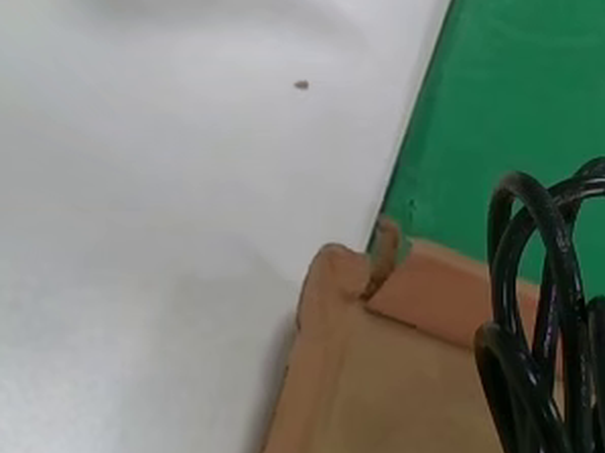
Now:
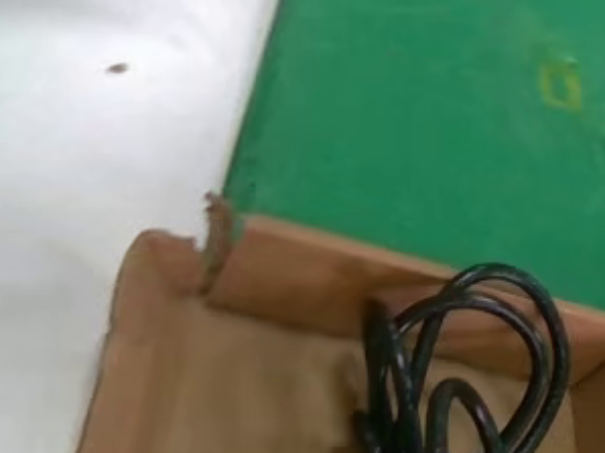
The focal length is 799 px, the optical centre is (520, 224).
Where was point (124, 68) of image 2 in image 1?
[306, 85]
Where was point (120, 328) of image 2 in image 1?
[303, 329]
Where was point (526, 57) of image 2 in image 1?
out of view
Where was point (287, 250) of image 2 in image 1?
[443, 273]
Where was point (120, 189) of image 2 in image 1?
[298, 197]
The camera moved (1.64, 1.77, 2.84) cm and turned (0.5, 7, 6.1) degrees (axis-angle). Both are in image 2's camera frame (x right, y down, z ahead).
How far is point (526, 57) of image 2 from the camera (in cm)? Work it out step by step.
Same point in image 1: out of view, so can't triangulate
Depth ≈ 50.6 cm
